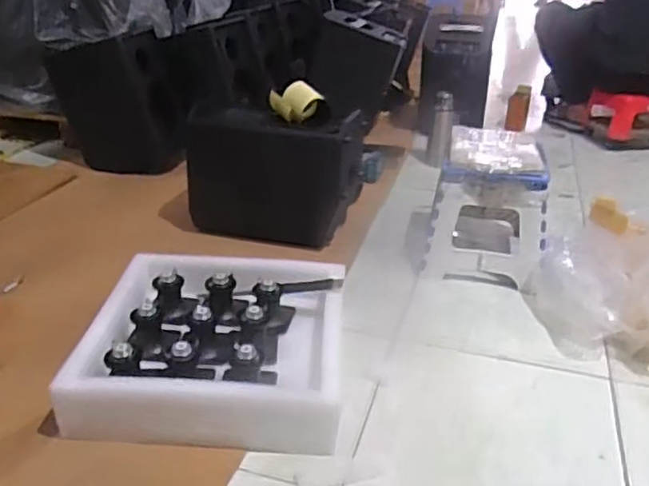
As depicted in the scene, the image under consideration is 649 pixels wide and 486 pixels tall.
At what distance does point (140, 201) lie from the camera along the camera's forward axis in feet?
5.511

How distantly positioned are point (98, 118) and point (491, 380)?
52.99 inches

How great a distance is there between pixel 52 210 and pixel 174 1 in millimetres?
1094

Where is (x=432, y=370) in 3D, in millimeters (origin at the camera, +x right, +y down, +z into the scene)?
(191, 225, 1114)

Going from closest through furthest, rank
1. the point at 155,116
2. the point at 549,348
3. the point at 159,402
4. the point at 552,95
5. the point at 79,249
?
the point at 159,402
the point at 549,348
the point at 79,249
the point at 155,116
the point at 552,95

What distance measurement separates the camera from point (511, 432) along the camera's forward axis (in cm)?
101.0

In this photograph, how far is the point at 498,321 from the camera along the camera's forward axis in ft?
4.153

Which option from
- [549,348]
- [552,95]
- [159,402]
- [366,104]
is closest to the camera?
[159,402]

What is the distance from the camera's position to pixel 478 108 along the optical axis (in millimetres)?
2236

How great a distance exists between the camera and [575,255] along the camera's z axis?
4.404 feet

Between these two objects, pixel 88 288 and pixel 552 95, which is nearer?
pixel 88 288

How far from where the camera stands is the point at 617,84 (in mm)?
2187

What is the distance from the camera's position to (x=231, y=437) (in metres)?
0.945

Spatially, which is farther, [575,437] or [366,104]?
[366,104]

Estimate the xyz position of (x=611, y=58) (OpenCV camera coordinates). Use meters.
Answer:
(0.996, -0.640, 2.193)

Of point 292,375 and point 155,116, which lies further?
point 155,116

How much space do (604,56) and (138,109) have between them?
158.7 centimetres

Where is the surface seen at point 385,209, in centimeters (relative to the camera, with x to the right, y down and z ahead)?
(16.7, -9.1, 172.2)

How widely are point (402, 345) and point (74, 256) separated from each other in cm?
81.3

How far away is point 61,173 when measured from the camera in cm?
179.3

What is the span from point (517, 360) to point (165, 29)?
5.890 feet

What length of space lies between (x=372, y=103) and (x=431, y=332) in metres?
1.255

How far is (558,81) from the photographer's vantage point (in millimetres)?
2422
